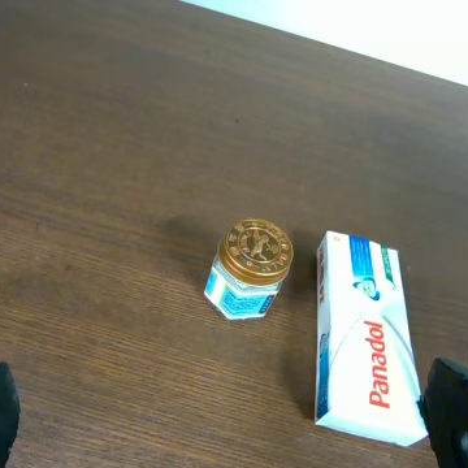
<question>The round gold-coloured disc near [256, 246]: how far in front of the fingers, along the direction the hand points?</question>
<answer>128 mm</answer>
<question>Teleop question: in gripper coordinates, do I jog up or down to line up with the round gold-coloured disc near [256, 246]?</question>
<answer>down</answer>
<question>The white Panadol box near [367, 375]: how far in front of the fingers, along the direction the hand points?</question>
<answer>92 mm</answer>
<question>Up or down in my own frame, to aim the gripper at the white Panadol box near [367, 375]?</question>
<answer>down</answer>
